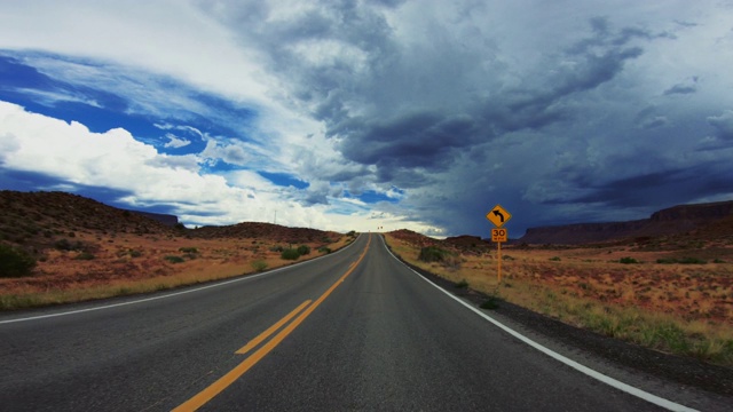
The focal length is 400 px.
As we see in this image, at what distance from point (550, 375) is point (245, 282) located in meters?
14.7

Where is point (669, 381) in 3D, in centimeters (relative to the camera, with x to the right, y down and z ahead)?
(372, 216, 492)

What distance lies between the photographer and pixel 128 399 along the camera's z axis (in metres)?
3.93

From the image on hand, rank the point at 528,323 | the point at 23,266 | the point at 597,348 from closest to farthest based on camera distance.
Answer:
the point at 597,348
the point at 528,323
the point at 23,266

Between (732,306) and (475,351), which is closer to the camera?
(475,351)

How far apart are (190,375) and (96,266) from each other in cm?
2833

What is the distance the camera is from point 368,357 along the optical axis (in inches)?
225

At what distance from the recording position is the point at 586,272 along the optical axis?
115 feet

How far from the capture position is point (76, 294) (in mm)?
12211

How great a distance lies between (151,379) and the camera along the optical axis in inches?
179

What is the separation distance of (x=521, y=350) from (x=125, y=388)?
5.45 metres

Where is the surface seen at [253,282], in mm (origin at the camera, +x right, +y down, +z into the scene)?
(-4916, 3319, 17453)

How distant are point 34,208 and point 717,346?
75.2 metres

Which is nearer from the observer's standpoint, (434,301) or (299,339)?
(299,339)

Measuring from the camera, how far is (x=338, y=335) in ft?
23.4

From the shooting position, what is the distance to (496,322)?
8984 millimetres

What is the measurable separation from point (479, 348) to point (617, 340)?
2991 millimetres

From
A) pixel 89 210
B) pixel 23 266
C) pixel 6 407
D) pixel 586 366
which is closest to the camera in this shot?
pixel 6 407

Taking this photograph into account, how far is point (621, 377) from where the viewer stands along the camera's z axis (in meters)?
5.03

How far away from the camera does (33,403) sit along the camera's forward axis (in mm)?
3809

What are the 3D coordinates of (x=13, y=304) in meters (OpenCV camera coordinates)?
(-8.88, 2.49, 10.06)

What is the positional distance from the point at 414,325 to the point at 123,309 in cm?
705

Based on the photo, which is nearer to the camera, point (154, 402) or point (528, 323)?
point (154, 402)
